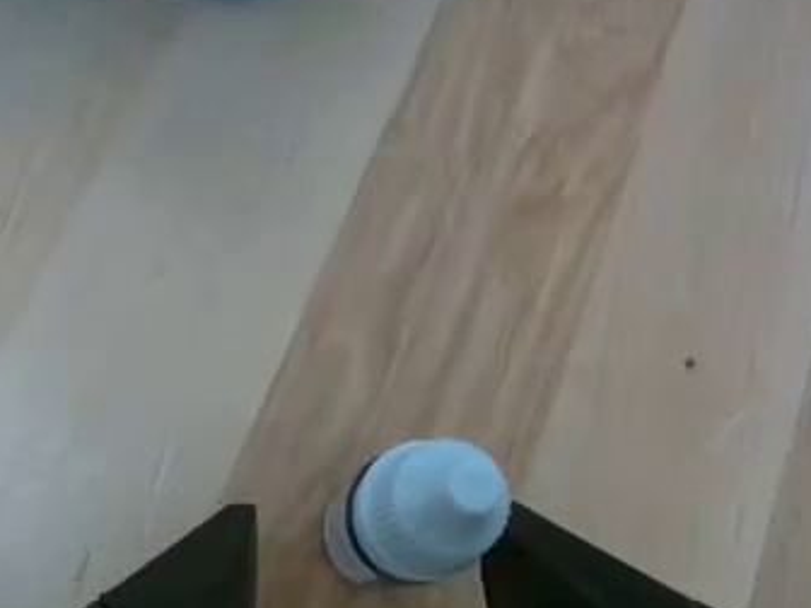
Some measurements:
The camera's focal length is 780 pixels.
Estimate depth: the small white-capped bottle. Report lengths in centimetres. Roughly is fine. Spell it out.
Ten centimetres

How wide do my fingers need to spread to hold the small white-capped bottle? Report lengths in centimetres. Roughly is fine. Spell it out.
Two centimetres

